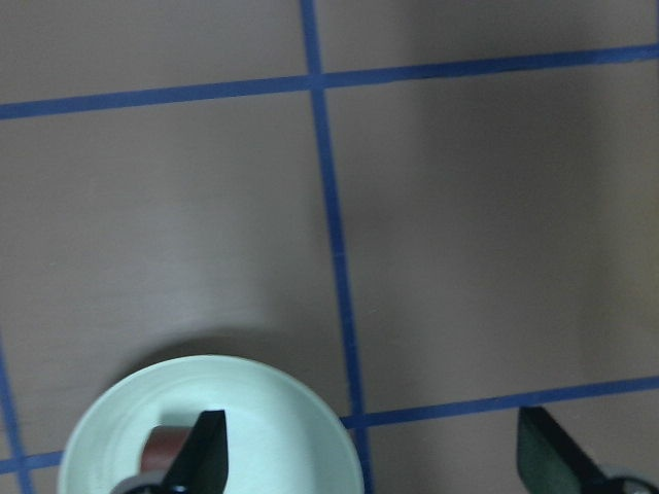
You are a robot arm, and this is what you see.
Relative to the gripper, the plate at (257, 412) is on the left.
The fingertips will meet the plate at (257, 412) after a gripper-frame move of 6.5 cm to the left, 7.6 cm down and 16.8 cm forward.
